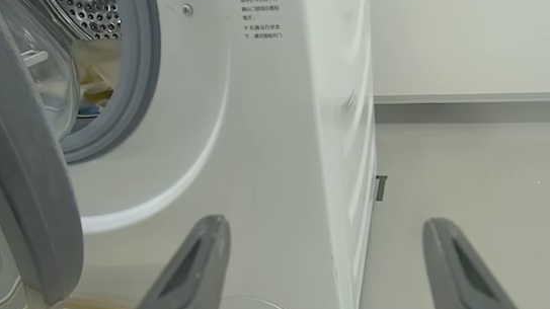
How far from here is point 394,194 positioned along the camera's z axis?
84.2 centimetres

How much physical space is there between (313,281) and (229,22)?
253 millimetres

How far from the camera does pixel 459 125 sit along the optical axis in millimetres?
1016

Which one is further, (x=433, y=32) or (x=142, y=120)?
(x=433, y=32)

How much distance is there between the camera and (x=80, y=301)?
55.4 cm

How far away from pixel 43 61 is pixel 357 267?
1.296ft

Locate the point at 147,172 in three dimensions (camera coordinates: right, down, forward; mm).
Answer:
(-114, 18, 463)

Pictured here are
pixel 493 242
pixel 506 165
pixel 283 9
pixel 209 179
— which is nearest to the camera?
pixel 283 9

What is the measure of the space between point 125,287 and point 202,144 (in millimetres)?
209

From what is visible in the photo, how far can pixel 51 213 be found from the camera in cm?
24.4

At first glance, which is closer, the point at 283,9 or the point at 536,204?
the point at 283,9

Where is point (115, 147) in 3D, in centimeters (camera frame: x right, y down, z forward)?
(-14.0, -0.5, 45.6)

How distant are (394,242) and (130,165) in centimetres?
43.0

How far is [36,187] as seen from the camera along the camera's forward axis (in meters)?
0.233

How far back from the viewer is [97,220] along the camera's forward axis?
1.656 ft

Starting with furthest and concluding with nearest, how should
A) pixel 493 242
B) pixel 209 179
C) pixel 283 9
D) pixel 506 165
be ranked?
1. pixel 506 165
2. pixel 493 242
3. pixel 209 179
4. pixel 283 9

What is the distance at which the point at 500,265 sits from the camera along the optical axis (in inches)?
26.21

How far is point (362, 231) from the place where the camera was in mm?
657

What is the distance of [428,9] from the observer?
892mm

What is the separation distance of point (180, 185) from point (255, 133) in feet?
0.319

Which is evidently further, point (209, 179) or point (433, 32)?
point (433, 32)

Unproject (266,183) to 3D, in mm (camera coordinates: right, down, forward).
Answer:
(-6, 25, 419)

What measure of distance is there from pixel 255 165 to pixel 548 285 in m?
0.461
